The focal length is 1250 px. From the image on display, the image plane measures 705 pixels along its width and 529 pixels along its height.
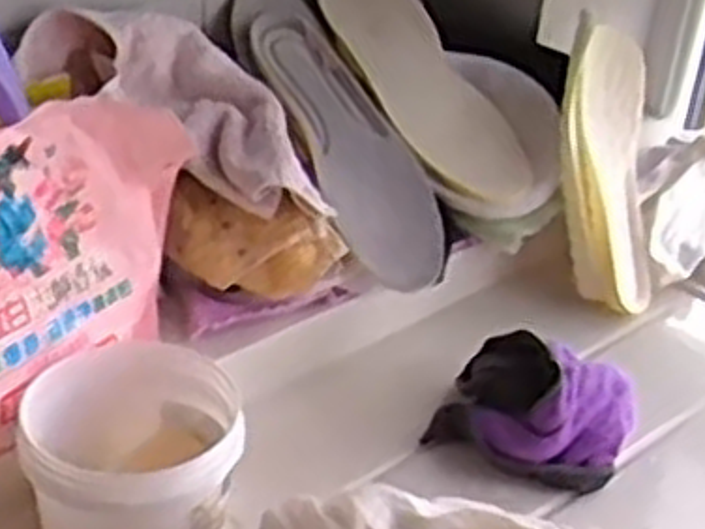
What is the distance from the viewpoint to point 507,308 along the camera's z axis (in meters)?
0.985

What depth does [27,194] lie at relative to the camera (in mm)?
727

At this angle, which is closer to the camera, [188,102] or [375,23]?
[188,102]

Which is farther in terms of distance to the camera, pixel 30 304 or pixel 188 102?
pixel 188 102

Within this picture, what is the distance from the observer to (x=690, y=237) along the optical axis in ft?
3.487

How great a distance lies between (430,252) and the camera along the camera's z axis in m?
0.935

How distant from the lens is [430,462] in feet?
2.756

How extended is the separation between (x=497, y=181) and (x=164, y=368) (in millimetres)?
345

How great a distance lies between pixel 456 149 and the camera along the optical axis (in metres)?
1.018

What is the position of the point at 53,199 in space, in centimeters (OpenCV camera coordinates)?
(-17.6, -3.8, 74.5)

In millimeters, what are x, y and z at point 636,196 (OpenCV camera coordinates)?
(240, -58, 1052)

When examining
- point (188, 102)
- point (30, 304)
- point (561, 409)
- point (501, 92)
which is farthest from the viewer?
point (501, 92)

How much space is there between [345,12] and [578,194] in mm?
244

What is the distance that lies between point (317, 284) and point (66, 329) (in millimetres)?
192

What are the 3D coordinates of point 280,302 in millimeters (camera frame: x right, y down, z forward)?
(-50, 27, 876)

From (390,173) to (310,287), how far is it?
0.133 metres

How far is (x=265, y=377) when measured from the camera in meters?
0.916

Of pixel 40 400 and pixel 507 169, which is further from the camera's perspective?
pixel 507 169

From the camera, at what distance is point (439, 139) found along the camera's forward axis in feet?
3.354

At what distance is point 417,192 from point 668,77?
407mm

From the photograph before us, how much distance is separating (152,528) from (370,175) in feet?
1.164

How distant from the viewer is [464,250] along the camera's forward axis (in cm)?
98.2

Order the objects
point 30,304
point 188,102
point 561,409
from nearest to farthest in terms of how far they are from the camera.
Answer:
1. point 30,304
2. point 561,409
3. point 188,102
